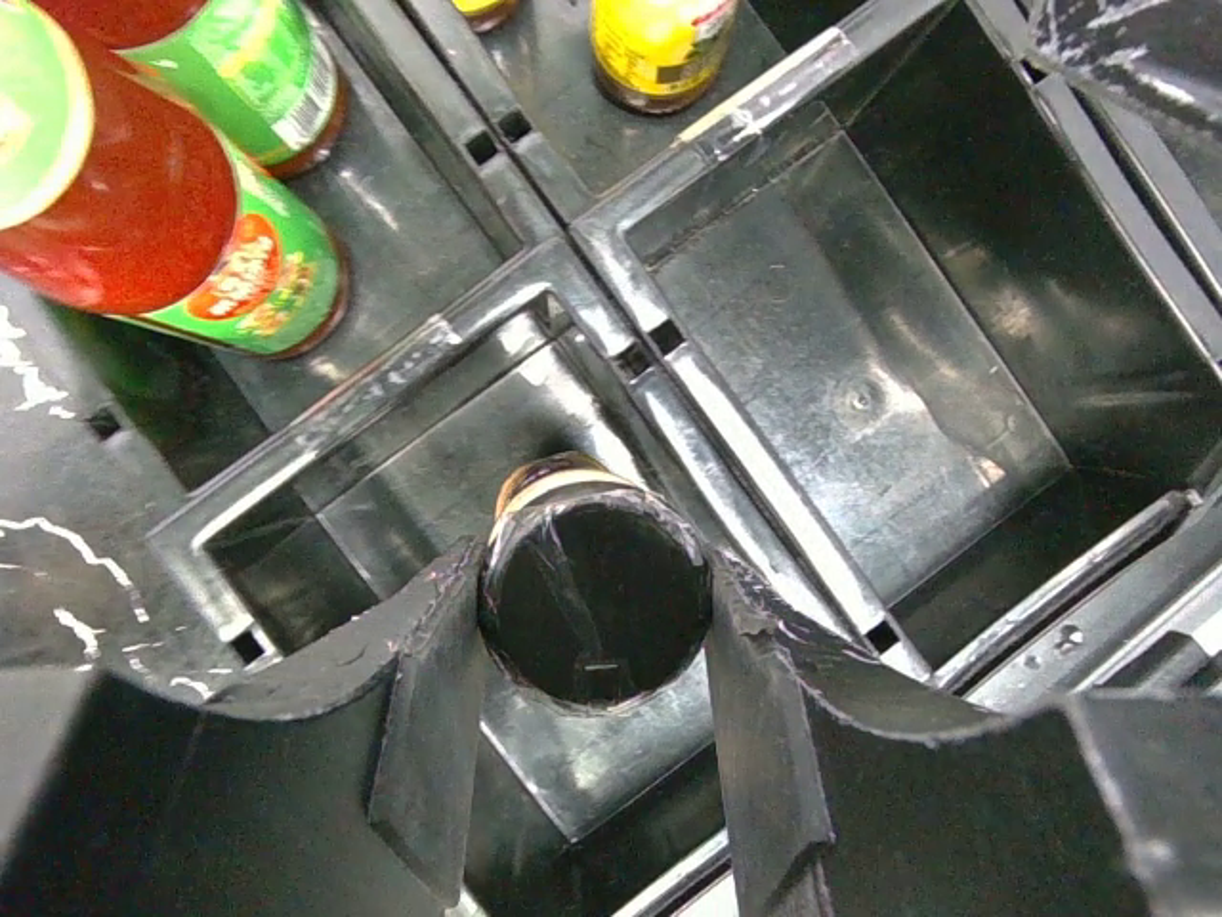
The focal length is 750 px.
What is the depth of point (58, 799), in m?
0.03
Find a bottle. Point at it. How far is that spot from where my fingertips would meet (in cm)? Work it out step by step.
Where the fingertips would meet: at (604, 562), depth ≈ 14.9 cm
Bottle: at (138, 218), depth ≈ 14.1 cm
Forward = object depth − fingertip depth = 14.1 − 14.9 = -0.8 cm
Right of the fingertips ≈ -8.9 cm
Down from the fingertips ≈ -6.7 cm
Straight-line distance = √(forward² + right² + down²) = √((-0.8)² + (-8.9)² + (-6.7)²) = 11.2 cm
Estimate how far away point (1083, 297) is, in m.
0.20
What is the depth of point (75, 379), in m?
0.17
